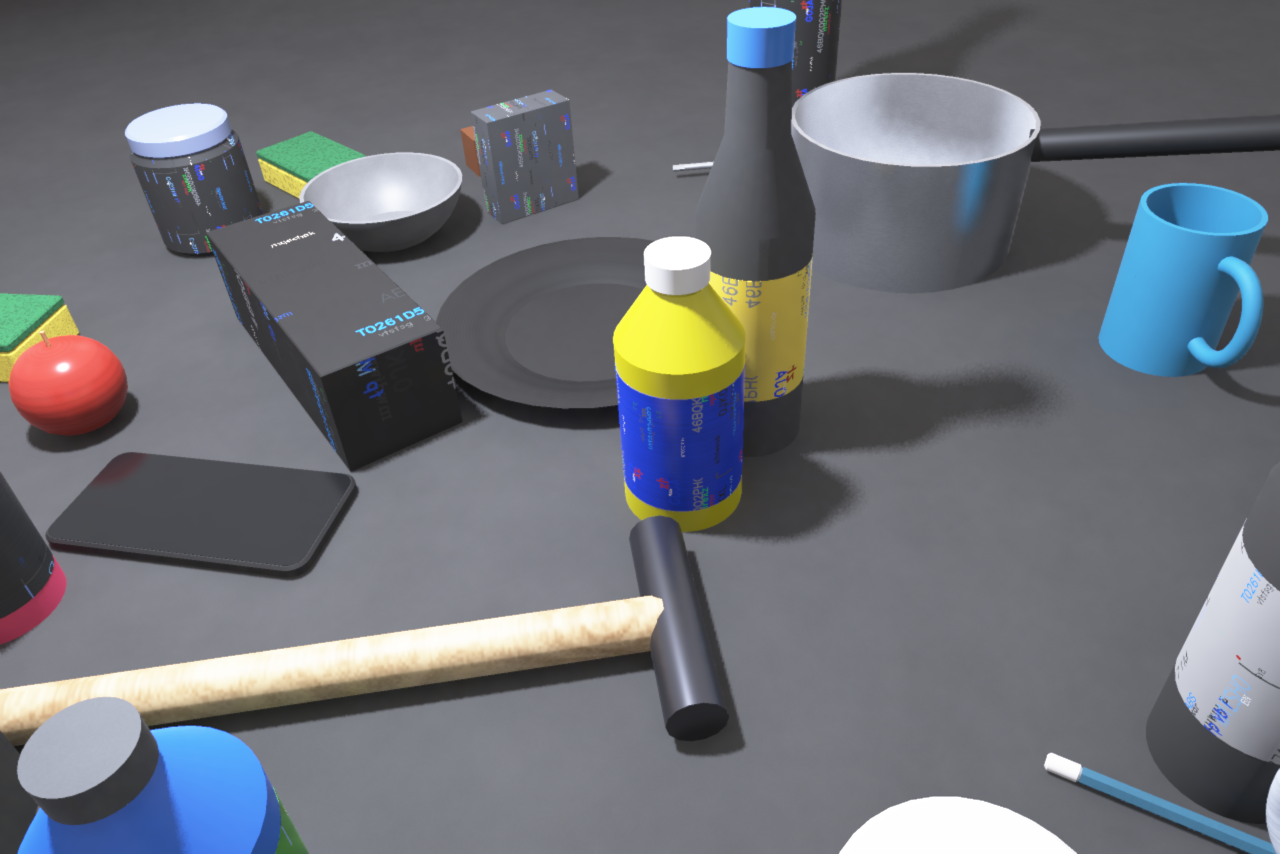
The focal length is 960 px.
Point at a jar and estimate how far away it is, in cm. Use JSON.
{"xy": [191, 174], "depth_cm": 71.5}
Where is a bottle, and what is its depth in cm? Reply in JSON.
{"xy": [681, 391], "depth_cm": 44.4}
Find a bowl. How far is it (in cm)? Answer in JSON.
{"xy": [387, 198], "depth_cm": 80.0}
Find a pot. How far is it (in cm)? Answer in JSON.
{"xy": [956, 203], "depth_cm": 62.8}
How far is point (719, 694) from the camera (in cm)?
39.9
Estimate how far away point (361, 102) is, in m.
1.010
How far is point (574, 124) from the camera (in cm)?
93.7
